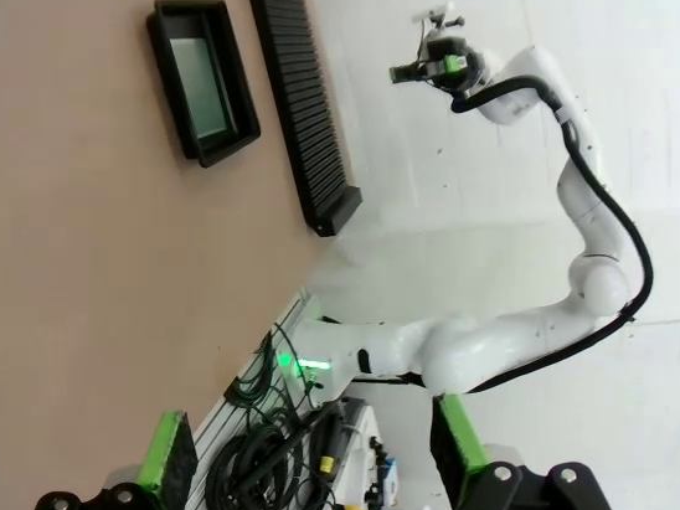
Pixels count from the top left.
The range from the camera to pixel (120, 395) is 35 centimeters.
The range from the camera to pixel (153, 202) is 41 centimeters.
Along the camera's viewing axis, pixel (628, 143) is 153 centimeters out.
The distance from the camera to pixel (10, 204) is 26 centimeters.
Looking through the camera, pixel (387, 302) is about 217 centimeters away.
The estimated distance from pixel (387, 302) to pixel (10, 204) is 198 centimeters.
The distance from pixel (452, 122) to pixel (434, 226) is 46 centimeters.
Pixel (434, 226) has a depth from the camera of 194 centimeters.
